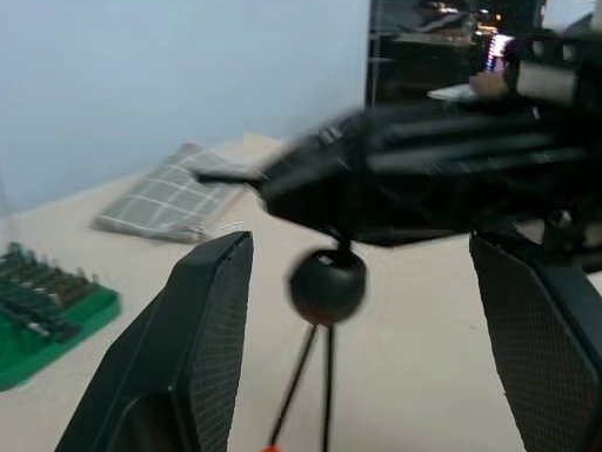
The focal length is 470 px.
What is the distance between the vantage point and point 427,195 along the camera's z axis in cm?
9.2

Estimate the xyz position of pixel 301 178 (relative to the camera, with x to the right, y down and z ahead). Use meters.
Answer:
(0.000, -0.010, 0.096)

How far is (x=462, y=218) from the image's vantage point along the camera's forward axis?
0.09 m

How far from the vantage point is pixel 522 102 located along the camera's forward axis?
0.10m

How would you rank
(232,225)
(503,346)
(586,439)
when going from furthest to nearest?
(232,225), (503,346), (586,439)

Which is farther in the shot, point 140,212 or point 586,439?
point 140,212

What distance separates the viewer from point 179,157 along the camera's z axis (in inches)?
25.00

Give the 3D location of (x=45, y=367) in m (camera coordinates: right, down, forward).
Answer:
(-0.176, 0.098, 0.329)

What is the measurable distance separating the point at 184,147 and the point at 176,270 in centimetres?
61.1

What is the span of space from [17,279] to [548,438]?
0.43m

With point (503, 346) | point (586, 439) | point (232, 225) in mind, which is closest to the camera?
point (586, 439)

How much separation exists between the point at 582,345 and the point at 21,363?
1.157 ft

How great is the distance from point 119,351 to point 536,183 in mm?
82

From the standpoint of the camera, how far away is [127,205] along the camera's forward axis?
1.758ft

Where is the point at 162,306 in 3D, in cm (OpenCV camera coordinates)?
(-2.1, 1.2, 7.2)

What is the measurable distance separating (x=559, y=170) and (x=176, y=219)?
463mm

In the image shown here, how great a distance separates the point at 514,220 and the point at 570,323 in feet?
0.11

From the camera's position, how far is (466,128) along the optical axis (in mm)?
97

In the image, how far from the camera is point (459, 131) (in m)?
0.10

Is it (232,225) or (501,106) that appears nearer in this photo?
(501,106)

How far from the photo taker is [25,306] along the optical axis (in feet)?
1.20

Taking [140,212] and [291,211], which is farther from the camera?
[140,212]

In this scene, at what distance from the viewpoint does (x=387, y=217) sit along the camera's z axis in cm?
9.5
